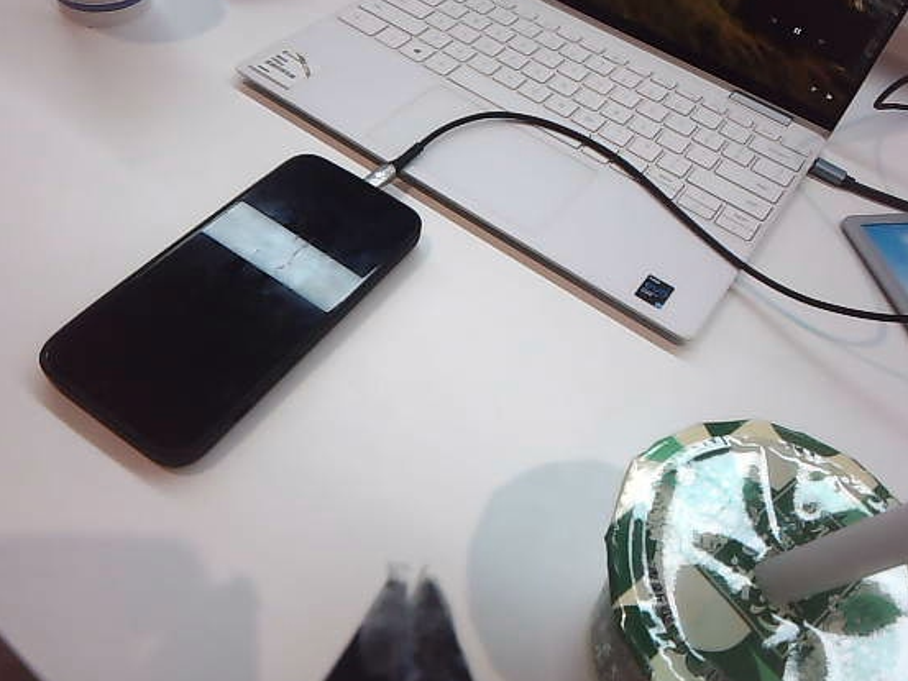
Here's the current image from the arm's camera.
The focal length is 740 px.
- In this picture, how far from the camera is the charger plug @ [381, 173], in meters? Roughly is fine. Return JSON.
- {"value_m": 0.38}
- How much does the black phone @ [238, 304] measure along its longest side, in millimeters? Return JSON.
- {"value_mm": 164}
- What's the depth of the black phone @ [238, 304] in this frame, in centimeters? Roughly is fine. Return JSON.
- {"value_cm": 32}
